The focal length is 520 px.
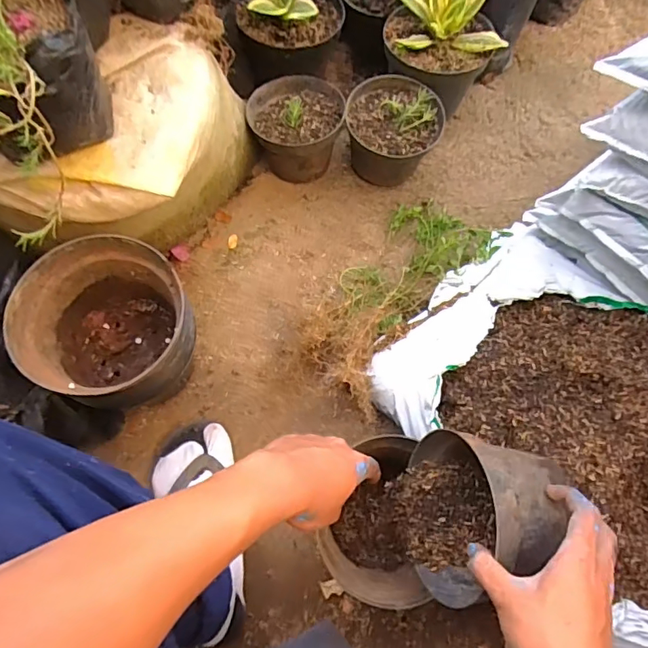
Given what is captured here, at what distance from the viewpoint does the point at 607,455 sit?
576 millimetres

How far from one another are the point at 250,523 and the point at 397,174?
60.7 centimetres

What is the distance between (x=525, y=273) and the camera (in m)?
0.730

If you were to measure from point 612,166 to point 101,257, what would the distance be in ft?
2.002

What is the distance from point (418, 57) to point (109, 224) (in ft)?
1.710

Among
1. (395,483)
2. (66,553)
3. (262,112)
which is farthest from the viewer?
(262,112)

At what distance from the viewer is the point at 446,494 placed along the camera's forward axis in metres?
0.542

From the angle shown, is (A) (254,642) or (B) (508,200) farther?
(B) (508,200)

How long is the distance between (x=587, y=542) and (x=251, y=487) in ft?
0.864

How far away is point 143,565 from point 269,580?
43.6cm

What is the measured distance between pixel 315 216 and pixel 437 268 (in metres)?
0.210

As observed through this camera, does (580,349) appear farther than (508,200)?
No

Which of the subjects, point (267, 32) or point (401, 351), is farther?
point (267, 32)

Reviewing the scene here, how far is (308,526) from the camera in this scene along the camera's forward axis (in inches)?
15.88

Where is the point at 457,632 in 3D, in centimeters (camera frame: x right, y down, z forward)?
(16.6, 38.5, 64.6)

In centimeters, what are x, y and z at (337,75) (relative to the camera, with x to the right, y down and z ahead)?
(2.5, -46.0, 95.8)

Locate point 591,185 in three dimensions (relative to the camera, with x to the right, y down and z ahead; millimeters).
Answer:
(330, -171, 638)

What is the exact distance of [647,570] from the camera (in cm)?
58.0

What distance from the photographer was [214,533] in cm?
31.6

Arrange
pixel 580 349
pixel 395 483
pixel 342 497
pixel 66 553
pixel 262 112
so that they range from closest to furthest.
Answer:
pixel 66 553, pixel 342 497, pixel 395 483, pixel 580 349, pixel 262 112

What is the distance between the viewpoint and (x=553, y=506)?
1.490 feet

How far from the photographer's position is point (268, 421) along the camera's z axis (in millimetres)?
724

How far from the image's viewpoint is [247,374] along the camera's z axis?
0.734 m
